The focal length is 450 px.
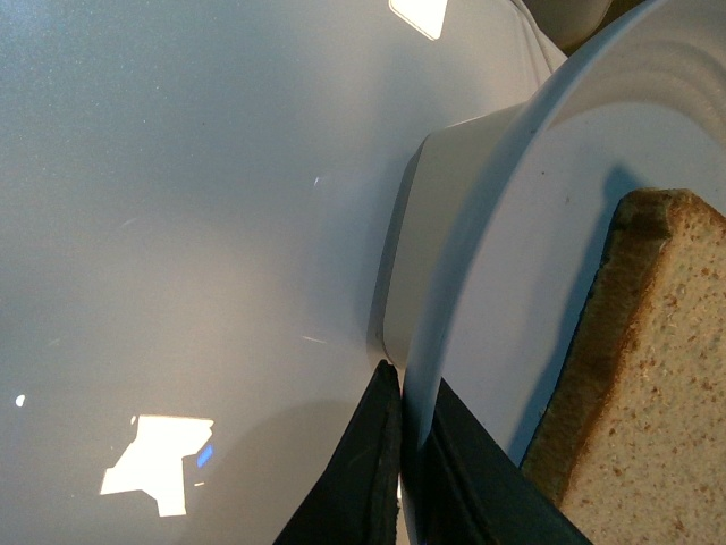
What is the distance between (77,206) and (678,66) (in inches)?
12.67

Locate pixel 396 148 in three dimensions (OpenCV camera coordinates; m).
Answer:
(0.033, -0.128, 0.443)

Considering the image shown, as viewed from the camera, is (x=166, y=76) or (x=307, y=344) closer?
(x=166, y=76)

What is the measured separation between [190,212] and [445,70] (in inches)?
12.26

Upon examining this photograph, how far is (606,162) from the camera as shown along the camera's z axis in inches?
5.06

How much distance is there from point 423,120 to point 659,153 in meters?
0.35

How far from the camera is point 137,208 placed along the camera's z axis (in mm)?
315

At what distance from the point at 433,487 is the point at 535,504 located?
0.02 metres

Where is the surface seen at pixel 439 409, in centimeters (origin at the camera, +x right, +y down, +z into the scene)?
(1.4, 2.3, 8.2)

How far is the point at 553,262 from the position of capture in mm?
122

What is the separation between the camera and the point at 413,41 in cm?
45.7

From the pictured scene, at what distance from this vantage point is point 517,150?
0.08 metres

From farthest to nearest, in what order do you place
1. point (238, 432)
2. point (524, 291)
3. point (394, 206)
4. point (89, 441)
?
point (394, 206) → point (238, 432) → point (89, 441) → point (524, 291)

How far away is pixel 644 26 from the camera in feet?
0.33

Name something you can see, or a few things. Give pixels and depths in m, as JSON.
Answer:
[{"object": "bread", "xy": [647, 386], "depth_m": 0.127}]

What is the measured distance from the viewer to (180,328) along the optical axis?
33.2 centimetres

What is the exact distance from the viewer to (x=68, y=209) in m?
0.29

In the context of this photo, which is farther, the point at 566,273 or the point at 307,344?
the point at 307,344
